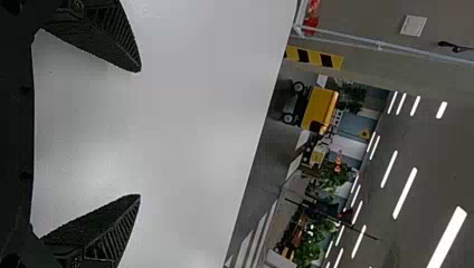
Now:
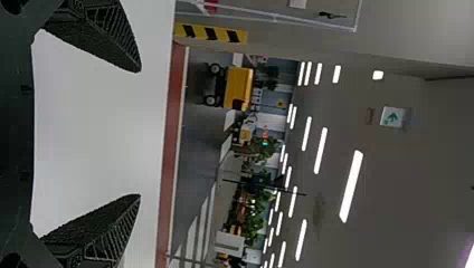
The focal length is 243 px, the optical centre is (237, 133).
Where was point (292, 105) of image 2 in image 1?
[375, 133]
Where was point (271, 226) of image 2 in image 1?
[327, 259]
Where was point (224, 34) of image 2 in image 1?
[317, 57]
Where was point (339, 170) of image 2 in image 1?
[427, 223]
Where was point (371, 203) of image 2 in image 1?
out of view
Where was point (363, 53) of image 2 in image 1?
out of view
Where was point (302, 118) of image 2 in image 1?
[386, 151]
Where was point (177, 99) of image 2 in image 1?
hidden
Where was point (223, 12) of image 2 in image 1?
[320, 36]
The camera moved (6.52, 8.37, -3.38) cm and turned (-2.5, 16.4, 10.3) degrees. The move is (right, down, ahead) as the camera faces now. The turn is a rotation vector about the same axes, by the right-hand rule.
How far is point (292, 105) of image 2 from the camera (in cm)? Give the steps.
Match in image 1: (375, 133)
Lens distortion: small
Corrected for the turn = (375, 133) rotated by (2.5, -16.4, -10.3) degrees = (292, 107)
Shift in y = 107 − 105 = 2 px, too small to triangulate
Depth ≈ 1133.9 cm
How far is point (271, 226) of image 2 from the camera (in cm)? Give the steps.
Match in image 1: (327, 259)
Lens distortion: small
Corrected for the turn = (327, 259) rotated by (2.5, -16.4, -10.3) degrees = (271, 227)
Shift in y = 227 − 226 = 1 px, too small to triangulate
Depth ≈ 946.9 cm
